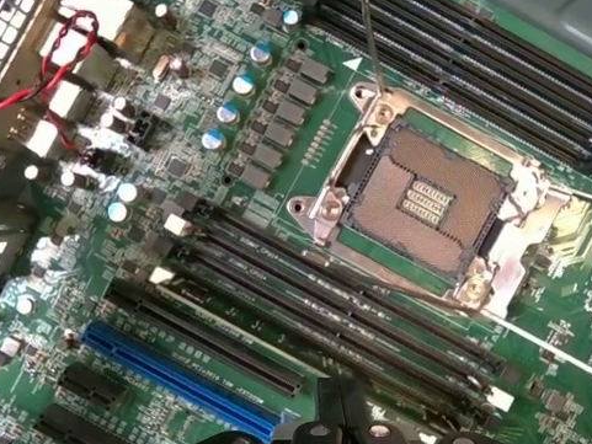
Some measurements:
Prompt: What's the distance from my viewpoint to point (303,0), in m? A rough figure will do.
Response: 0.19

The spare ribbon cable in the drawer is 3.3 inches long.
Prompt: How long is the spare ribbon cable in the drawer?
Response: The spare ribbon cable is 3.3 inches long.

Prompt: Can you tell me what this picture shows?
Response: It shows a close view of a green computer motherboard with an empty processor socket, long black memory slots and a blue expansion slot.

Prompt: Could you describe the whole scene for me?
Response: A green circuit board fills the view, with a metal-framed processor socket at the upper right and rows of dark memory slots on either side of it. A blue slot and several black ones sit at the lower left, while small round capacitors and a twisted red and black wire are at the upper left. A dark gripper part pokes in at the bottom edge.

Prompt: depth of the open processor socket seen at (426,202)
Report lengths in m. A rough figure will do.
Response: 0.21

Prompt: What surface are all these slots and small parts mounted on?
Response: They are mounted on a green circuit board.

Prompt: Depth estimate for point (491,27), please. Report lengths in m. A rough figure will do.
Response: 0.20

